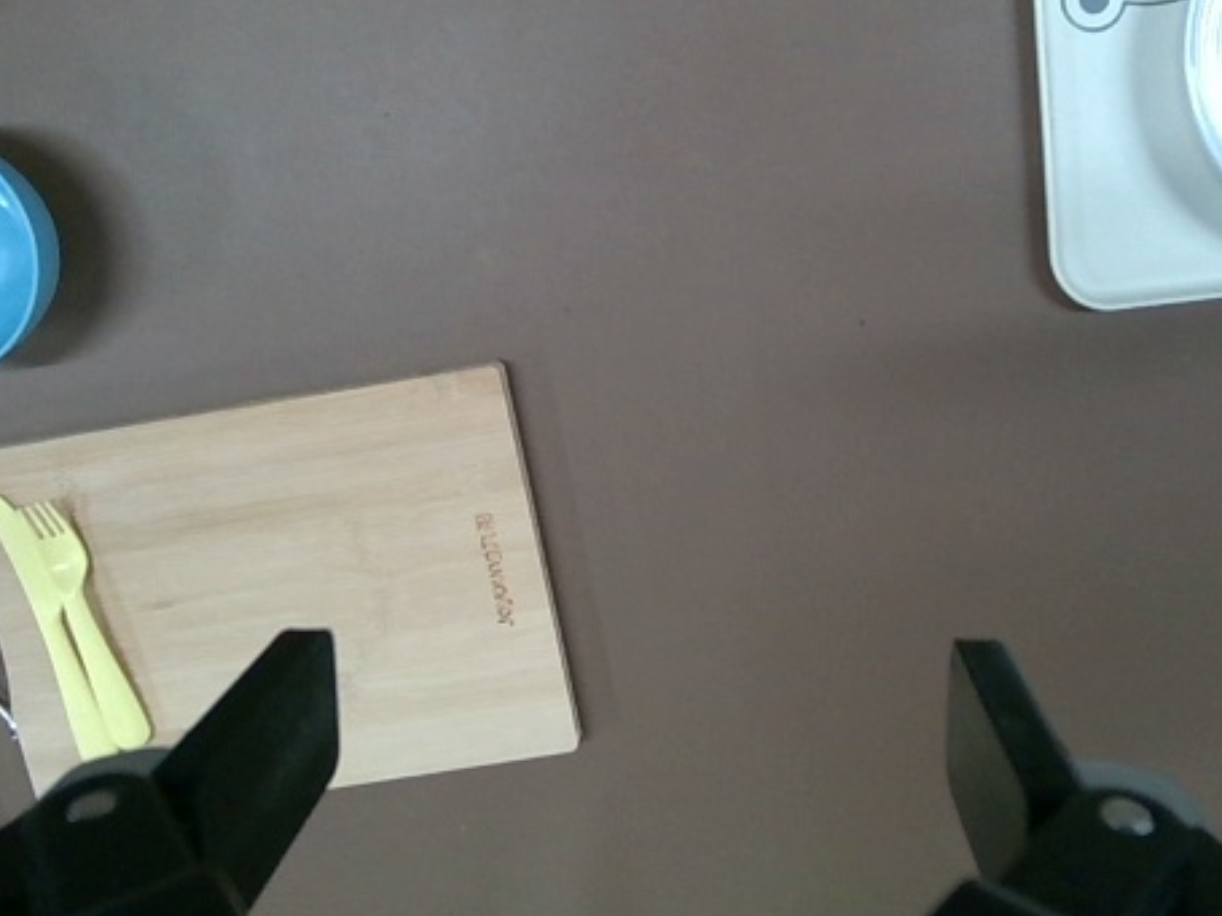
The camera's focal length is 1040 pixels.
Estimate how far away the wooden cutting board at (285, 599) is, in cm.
61.6
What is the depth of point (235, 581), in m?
0.60
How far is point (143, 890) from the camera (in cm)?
8.6
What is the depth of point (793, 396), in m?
0.60
